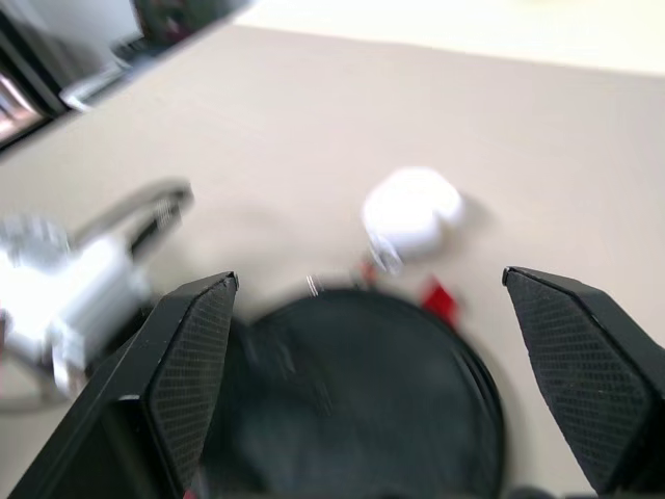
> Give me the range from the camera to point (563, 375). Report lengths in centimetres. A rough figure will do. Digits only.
8
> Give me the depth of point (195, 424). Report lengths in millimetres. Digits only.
74
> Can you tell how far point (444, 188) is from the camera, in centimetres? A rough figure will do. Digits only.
30
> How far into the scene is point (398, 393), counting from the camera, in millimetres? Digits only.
214
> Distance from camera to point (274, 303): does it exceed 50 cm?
No
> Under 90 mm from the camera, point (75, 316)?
No
